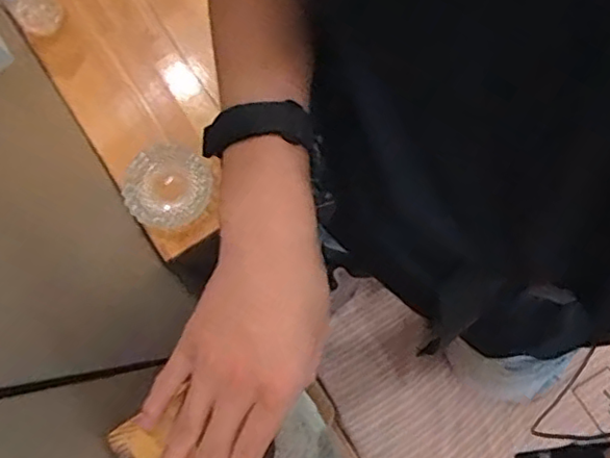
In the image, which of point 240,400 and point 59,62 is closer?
point 240,400

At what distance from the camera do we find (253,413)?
38.9 cm

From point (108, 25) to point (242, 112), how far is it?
0.730 m

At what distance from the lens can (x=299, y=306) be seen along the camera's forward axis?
373 mm

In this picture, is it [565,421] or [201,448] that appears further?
[565,421]

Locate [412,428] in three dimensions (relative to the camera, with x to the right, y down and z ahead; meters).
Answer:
(0.160, 0.294, 0.951)

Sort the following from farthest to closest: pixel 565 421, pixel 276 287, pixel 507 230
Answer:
1. pixel 565 421
2. pixel 276 287
3. pixel 507 230

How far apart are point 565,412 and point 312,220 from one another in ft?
2.514

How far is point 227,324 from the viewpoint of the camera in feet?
1.232

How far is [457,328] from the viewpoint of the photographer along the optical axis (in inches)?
18.31

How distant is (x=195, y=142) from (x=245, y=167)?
668mm

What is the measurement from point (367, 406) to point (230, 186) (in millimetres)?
654

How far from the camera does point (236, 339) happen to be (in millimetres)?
374

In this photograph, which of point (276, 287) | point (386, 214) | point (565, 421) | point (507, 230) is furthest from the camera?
point (565, 421)

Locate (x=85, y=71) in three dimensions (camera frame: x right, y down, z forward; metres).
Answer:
(-0.337, -0.245, 1.013)

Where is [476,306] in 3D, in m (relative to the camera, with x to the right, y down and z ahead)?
(0.120, 0.054, 0.440)

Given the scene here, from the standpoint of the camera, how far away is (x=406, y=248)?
1.392ft

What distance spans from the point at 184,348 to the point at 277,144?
13.5 cm

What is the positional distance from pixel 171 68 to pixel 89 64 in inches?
4.83

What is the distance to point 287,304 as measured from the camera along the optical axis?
37.1cm

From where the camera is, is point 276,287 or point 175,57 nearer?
point 276,287

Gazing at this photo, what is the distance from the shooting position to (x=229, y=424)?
1.286 ft

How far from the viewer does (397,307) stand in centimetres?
99.7
